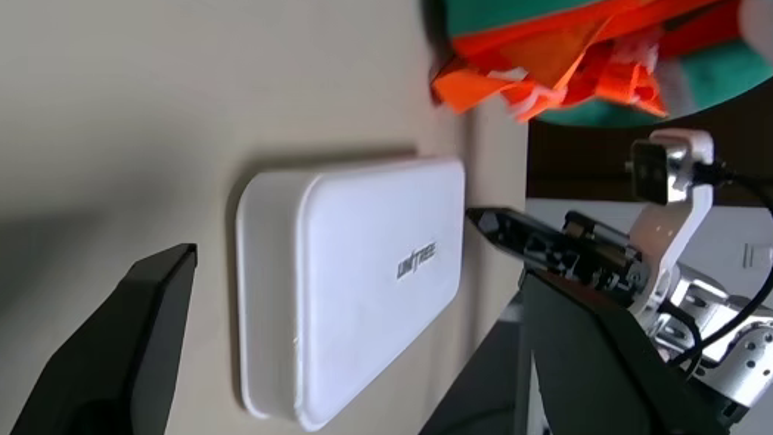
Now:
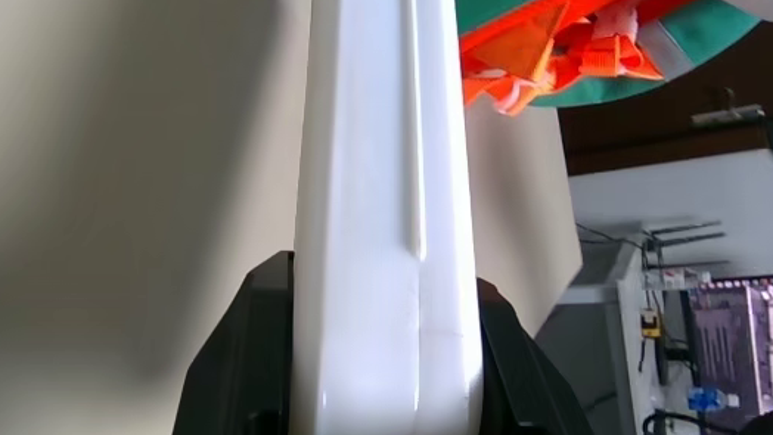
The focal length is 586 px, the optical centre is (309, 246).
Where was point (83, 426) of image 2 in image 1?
hidden
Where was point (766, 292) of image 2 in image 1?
hidden
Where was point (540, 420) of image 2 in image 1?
on the gripper
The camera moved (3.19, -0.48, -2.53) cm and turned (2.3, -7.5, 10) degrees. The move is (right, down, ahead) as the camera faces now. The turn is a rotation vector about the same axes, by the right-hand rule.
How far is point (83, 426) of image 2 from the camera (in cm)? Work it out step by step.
Same point in image 1: hidden, so can't triangulate
Depth by eye ≈ 16.8 cm
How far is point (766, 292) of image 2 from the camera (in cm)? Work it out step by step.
Same point in image 1: hidden, so can't triangulate
Depth by eye ≈ 164.3 cm
